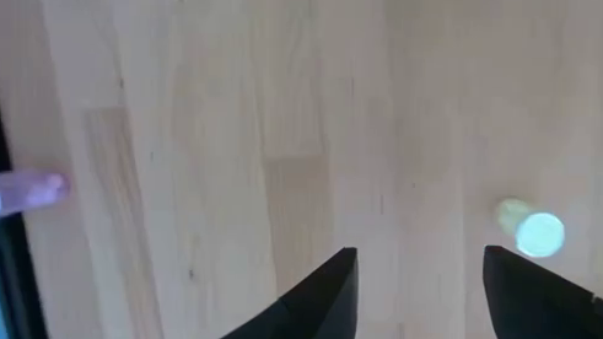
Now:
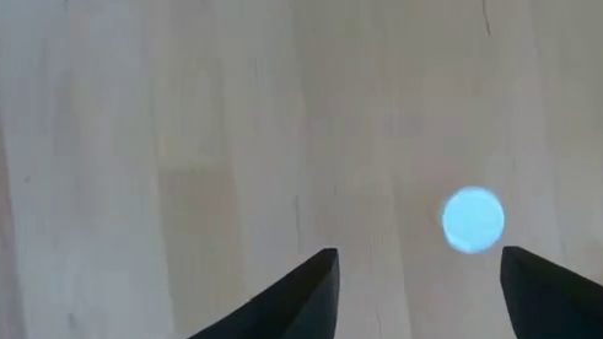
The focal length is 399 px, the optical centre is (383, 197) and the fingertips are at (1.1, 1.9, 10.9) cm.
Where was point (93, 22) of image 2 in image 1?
[207, 20]
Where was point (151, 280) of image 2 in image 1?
[257, 248]
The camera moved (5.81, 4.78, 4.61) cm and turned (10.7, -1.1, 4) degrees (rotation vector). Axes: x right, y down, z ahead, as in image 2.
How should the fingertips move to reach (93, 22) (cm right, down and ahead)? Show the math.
In image 1: (207, 20)
Lens distortion: small
With the camera's turn undone = (207, 20) rotated by (-10.7, 1.1, -4) degrees = (217, 116)
Parallax in x = 217 − 93 = 124 px
Pixels from centre = 217 − 383 = -166 px
Depth = (focal length × move right − pixels from centre × move ahead) / parallax = (399 × 5.81 − (-166) × 4.61) / 124 = (2318.19 − (-765.26)) / 124 = 3083.45 / 124 = 24.9 cm
Right of the camera ≈ -18.4 cm
Down from the camera ≈ -11.0 cm
Offset = (right, down, depth) − fingertips = (-18.4, -11.0, 24.9) − (1.1, 1.9, 10.9) = (-19.5, -12.9, 14.0) cm
Between the fingers? no
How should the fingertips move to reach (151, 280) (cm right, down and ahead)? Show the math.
In image 1: (257, 248)
Lens distortion: small
With the camera's turn undone = (257, 248) rotated by (-10.7, 1.1, -4) degrees = (267, 335)
Parallax in x = 267 − 151 = 116 px
Pixels from centre = 267 − 383 = -116 px
Depth = (focal length × move right − pixels from centre × move ahead) / parallax = (399 × 5.81 − (-116) × 4.61) / 116 = (2318.19 − (-534.76)) / 116 = 2852.95 / 116 = 24.6 cm
Right of the camera ≈ -14.5 cm
Down from the camera ≈ 5.2 cm
Offset = (right, down, depth) − fingertips = (-14.5, 5.2, 24.6) − (1.1, 1.9, 10.9) = (-15.6, 3.3, 13.7) cm
Between the fingers? no
